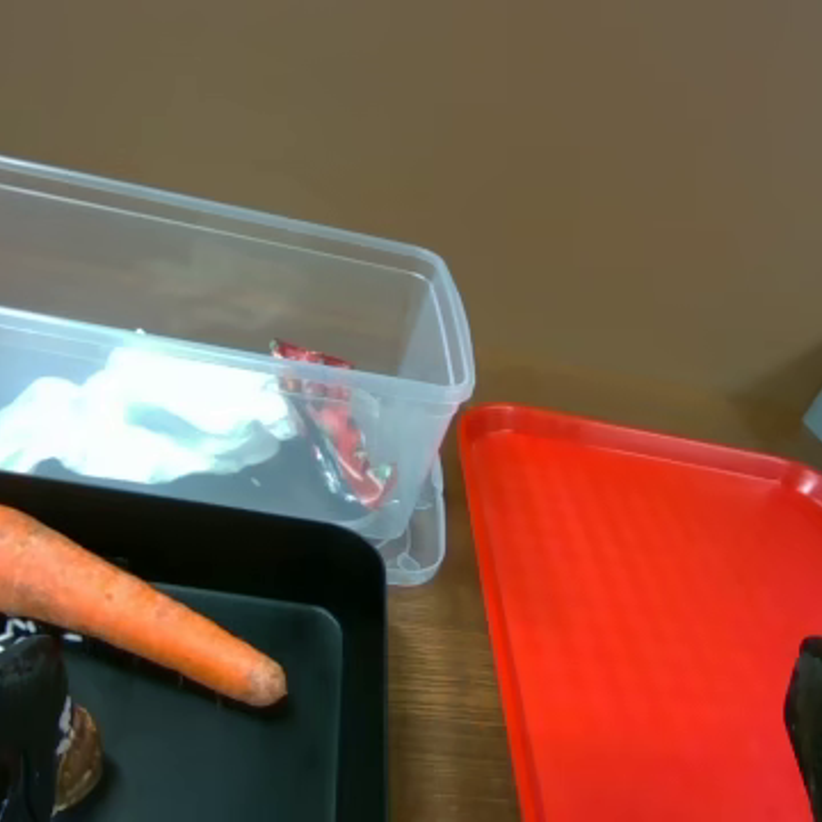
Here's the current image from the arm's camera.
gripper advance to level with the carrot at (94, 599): 6 inches
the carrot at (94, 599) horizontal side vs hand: left
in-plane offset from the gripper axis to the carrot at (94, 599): 5 inches left / 4 inches down
